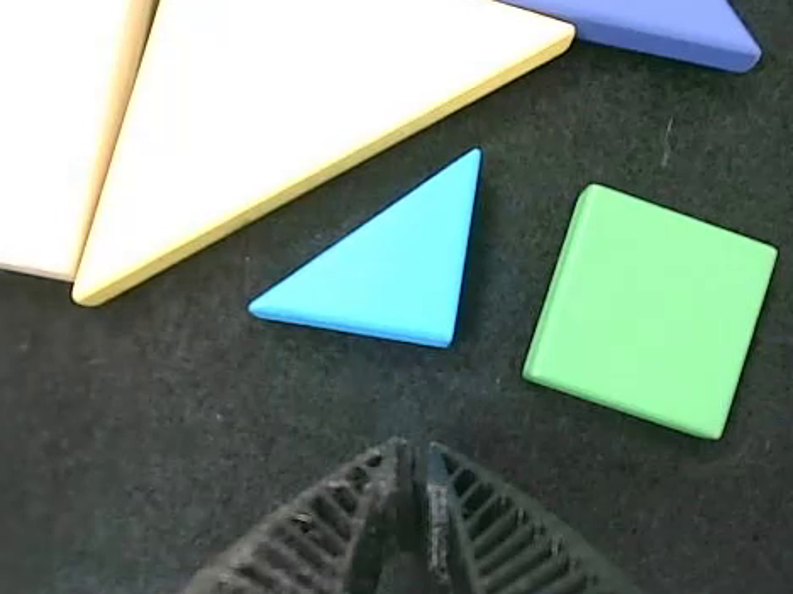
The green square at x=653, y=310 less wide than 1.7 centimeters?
no
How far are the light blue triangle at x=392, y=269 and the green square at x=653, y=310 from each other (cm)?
It comes to 4.5 centimeters.
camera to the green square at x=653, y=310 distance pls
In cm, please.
13.0 centimeters.
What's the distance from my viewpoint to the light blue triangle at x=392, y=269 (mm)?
Estimated at 128 millimeters.
